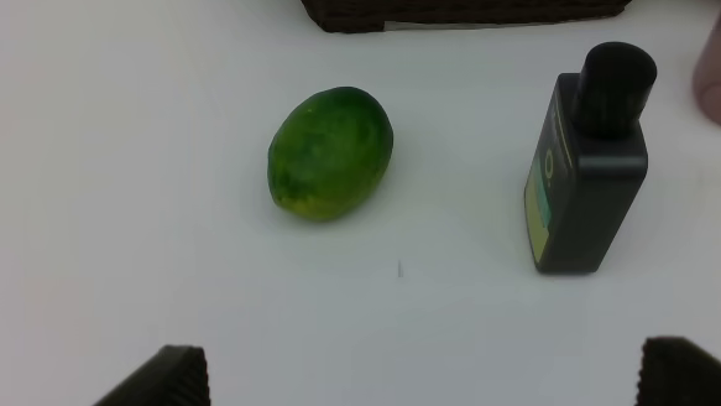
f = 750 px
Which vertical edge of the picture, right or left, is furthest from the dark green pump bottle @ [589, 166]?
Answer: Left.
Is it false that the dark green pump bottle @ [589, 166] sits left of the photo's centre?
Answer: Yes.
